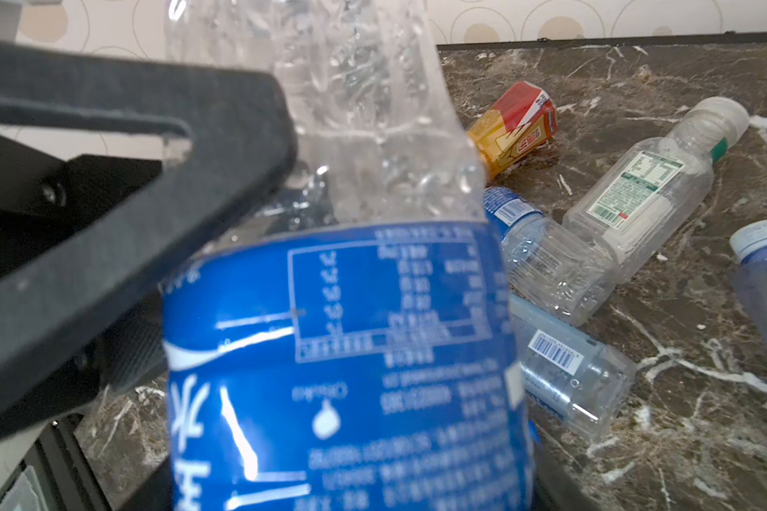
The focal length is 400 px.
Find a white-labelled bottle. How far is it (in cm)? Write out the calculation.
Location: (653, 189)
Edges: (600, 244), (738, 102)
Span in pixels = √((738 − 600)² + (244 − 102)²) = 198 px
Real span ≈ 16.3 cm
Distance = focal length × real span / span in pixels = 400 × 16.3 / 198 = 32.9 cm
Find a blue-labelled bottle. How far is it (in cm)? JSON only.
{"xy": [562, 272], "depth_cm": 30.2}
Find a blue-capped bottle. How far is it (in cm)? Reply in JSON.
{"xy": [322, 359], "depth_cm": 5.6}
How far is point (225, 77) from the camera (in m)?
0.062
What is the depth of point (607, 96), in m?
0.432
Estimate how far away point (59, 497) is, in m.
0.493
